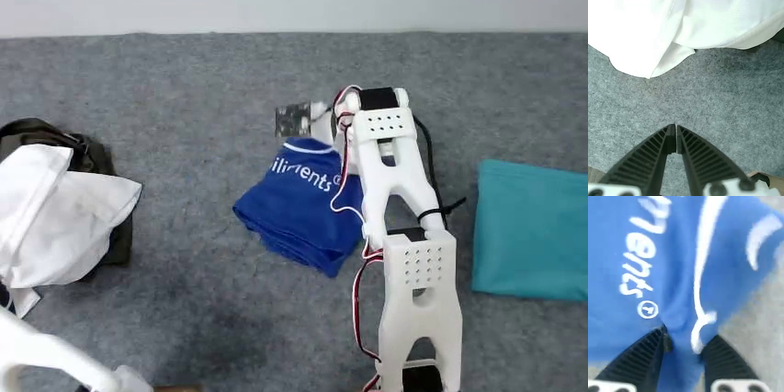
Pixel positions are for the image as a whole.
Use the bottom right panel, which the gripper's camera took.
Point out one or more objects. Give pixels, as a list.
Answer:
- blue shirt [612,257]

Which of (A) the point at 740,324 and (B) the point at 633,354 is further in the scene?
(A) the point at 740,324

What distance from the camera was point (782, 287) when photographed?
157mm

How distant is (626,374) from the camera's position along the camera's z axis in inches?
3.23

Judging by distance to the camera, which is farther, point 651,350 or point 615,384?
point 651,350

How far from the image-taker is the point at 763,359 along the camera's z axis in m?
0.185

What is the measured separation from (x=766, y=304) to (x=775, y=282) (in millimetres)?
20

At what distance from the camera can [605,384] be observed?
0.245ft

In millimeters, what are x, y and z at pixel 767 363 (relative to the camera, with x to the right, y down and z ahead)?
(83, 70, 188)

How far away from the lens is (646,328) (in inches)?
5.30

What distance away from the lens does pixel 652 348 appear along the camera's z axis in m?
0.102

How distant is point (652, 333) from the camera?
0.114m

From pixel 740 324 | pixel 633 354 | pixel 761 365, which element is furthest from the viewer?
pixel 761 365

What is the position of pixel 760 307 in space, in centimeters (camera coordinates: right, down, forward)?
(6.5, 1.2, 16.0)

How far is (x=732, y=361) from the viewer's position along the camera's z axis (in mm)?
93

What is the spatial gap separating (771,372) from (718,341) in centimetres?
12.3

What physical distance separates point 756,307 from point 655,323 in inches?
3.45

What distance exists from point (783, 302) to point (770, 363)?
0.069 meters
